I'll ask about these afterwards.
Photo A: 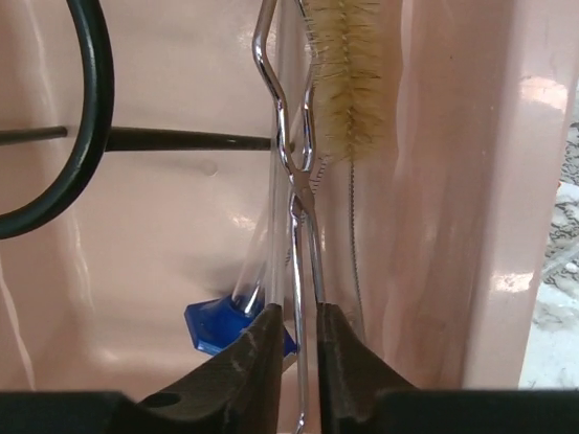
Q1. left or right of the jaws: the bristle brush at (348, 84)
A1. right

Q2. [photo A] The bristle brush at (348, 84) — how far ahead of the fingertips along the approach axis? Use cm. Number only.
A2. 8.8

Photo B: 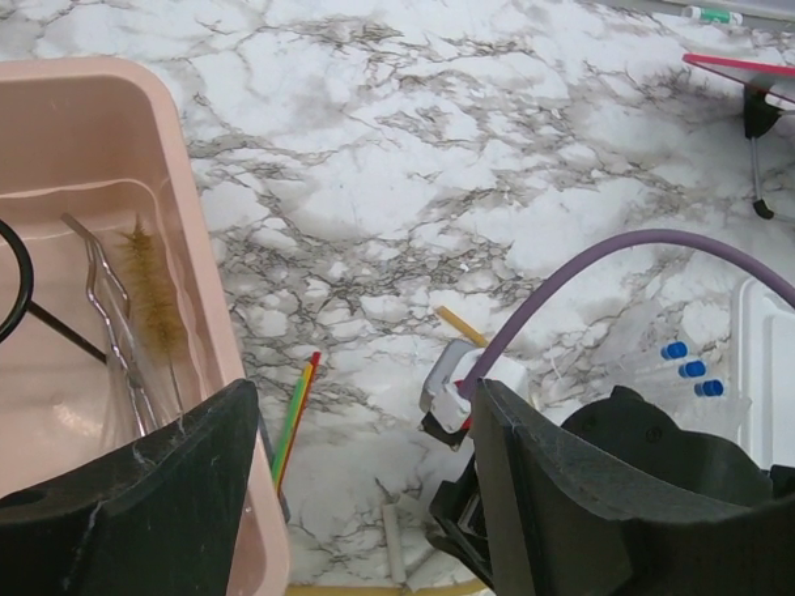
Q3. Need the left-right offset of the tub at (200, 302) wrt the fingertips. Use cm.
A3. left 8.8

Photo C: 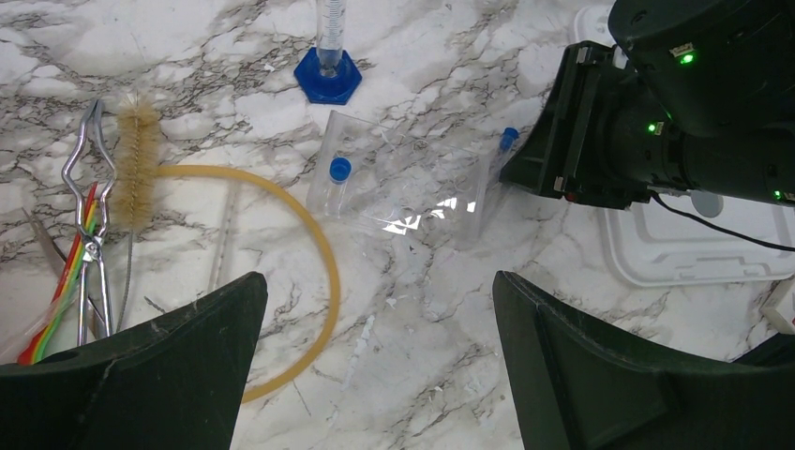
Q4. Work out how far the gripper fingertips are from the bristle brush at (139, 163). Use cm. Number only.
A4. 23.5

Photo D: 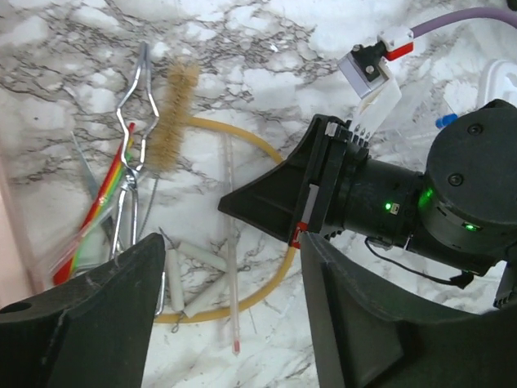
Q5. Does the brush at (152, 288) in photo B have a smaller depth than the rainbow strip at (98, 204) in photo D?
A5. No

